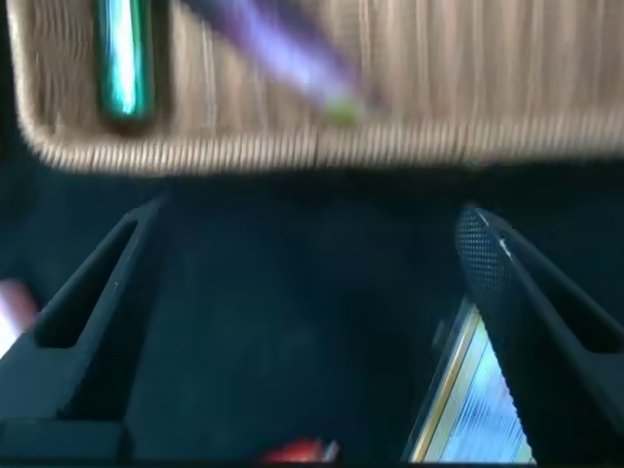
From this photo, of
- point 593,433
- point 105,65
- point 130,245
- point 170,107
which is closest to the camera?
point 593,433

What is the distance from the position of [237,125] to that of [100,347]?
0.17 meters

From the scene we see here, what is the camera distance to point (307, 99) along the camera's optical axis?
23.0cm

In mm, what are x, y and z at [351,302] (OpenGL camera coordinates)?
(22, -39, -241)

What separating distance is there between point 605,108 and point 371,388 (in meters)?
0.19

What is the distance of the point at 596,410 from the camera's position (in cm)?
7.4

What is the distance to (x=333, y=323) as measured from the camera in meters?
0.24

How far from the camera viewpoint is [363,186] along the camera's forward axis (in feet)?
0.77

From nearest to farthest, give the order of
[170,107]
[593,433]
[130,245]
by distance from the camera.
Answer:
[593,433] → [130,245] → [170,107]

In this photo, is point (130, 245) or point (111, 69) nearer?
point (130, 245)

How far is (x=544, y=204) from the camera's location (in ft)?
0.75

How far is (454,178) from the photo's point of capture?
9.10 inches

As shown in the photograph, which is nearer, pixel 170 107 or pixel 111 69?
pixel 111 69

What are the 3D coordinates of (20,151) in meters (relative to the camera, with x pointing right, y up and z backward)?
(-0.182, 0.052, -0.249)

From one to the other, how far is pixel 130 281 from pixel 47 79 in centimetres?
14.3

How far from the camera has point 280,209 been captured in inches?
9.46

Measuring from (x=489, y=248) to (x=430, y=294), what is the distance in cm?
12.7

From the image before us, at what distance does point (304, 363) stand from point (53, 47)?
0.21m

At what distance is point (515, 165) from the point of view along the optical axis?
0.749ft

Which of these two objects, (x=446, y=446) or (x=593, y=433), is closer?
(x=593, y=433)

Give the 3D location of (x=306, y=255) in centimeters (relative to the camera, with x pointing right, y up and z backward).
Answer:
(-0.4, -1.2, -24.1)

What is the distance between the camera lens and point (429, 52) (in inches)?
8.97
